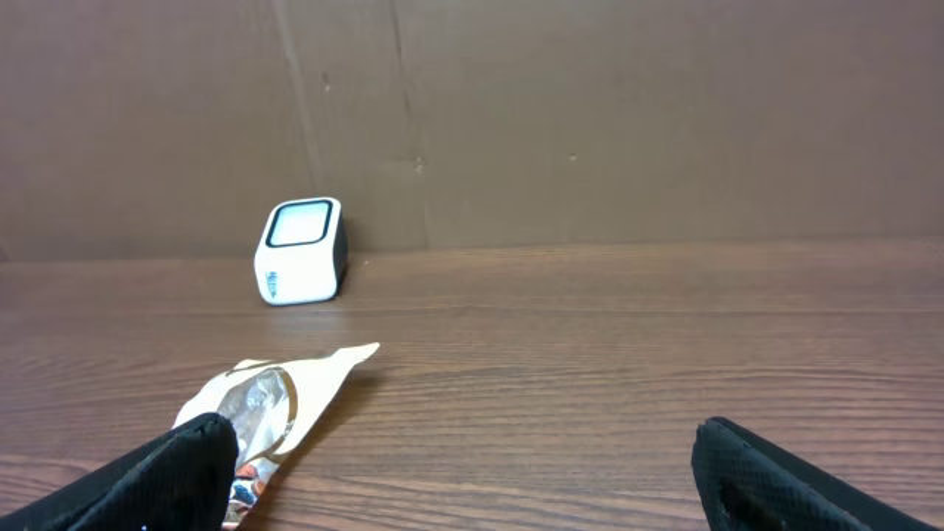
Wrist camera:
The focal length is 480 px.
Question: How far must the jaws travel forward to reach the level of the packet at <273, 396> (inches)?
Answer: 7.7in

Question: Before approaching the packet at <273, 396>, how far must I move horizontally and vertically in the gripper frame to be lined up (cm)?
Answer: 13.9cm left / 15.4cm down

